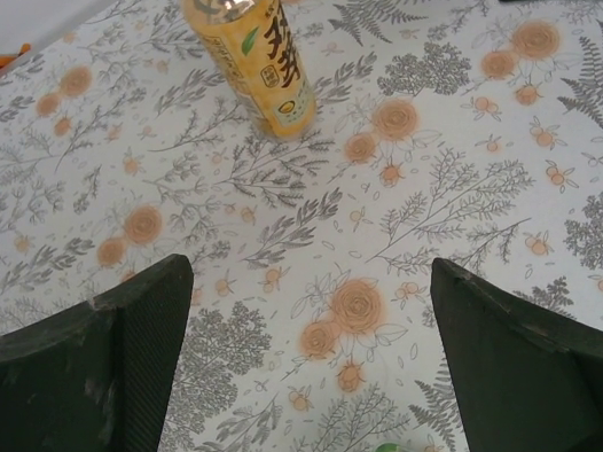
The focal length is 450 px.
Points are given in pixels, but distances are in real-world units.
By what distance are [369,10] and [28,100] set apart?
399 mm

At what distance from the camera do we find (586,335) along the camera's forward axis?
0.08m

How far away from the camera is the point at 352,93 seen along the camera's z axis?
42.6cm

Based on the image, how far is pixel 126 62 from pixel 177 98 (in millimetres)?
85

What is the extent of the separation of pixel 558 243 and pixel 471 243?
0.07 metres

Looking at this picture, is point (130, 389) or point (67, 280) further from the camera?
point (67, 280)

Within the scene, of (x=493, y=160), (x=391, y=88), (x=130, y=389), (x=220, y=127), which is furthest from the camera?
(x=220, y=127)

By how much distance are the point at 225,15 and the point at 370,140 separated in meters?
0.19

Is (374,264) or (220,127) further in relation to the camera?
(220,127)

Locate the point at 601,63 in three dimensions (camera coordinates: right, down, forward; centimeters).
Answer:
(26.3, -14.2, 38.2)

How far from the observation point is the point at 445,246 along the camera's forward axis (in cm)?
37.4

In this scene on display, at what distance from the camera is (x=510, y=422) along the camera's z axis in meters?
0.10

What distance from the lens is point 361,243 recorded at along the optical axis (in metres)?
0.39

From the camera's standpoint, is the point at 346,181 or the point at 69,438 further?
the point at 346,181

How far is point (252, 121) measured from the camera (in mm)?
402

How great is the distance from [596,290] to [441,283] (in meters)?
0.28

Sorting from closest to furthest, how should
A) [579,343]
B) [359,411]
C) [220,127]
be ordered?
[579,343] < [359,411] < [220,127]

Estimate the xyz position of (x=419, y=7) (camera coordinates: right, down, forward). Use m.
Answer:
(0.117, -0.216, 0.434)

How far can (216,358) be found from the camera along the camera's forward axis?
0.39 meters

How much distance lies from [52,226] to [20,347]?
440 mm

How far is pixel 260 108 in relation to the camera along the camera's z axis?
0.36 m

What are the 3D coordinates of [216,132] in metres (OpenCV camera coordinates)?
(-0.086, -0.094, 0.448)

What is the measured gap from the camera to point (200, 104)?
18.13 inches
